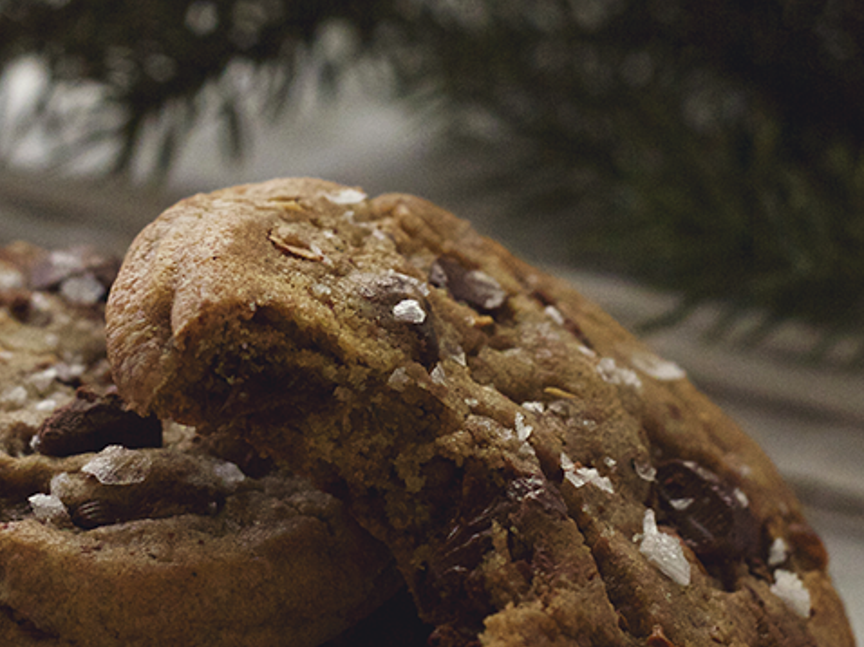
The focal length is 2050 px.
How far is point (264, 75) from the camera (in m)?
0.280
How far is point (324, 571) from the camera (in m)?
0.191
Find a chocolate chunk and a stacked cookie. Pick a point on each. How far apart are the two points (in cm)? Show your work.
Chocolate chunk: pixel (96, 427), depth ≈ 19.9 cm
Stacked cookie: pixel (516, 515), depth ≈ 18.3 cm
Gap in the image plane ≈ 4.0 cm
Depth gap = 19.9 - 18.3 = 1.6 cm
Distance = sqrt(gap in the image plane^2 + depth gap^2) = sqrt(4.0^2 + 1.6^2) = 4.3 cm
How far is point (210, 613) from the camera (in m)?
0.187
